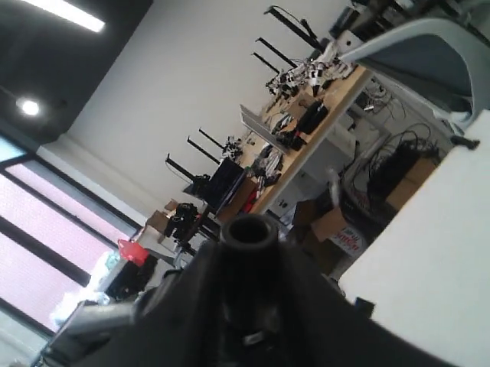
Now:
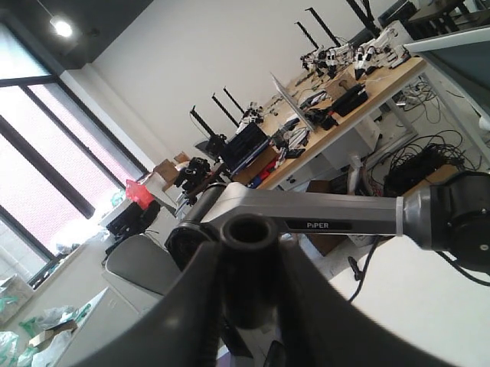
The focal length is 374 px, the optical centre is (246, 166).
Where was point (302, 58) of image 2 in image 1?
[267, 85]
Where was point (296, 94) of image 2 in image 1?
[268, 120]
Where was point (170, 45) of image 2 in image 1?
[138, 99]
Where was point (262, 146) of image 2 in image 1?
[239, 179]
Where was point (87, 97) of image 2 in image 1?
[67, 166]
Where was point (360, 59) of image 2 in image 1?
[313, 76]
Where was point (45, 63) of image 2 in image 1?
[19, 143]
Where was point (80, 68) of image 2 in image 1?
[55, 140]
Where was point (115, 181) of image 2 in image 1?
[109, 243]
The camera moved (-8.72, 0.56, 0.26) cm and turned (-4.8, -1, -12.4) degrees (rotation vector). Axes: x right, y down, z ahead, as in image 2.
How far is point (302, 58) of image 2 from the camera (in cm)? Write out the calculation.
Same point in image 1: (267, 85)
Lens distortion: small
Corrected for the turn = (267, 85) rotated by (4.8, 1, 12.4) degrees = (295, 59)
Parallax in x = 295 − 302 = -7 px, too small to triangulate
Estimated depth ≈ 489.9 cm
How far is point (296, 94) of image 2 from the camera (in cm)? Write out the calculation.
Same point in image 1: (268, 120)
Lens distortion: small
Corrected for the turn = (268, 120) rotated by (4.8, 1, 12.4) degrees = (288, 95)
Parallax in x = 288 − 296 = -8 px, too small to triangulate
Estimated depth ≈ 390.9 cm
